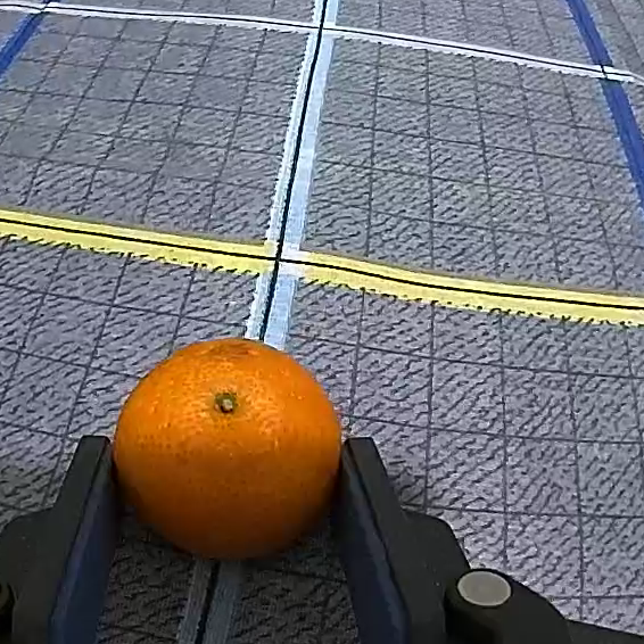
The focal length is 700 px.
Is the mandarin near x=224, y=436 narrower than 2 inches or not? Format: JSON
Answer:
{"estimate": true}
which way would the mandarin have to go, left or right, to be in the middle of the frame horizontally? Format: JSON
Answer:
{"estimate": "right"}
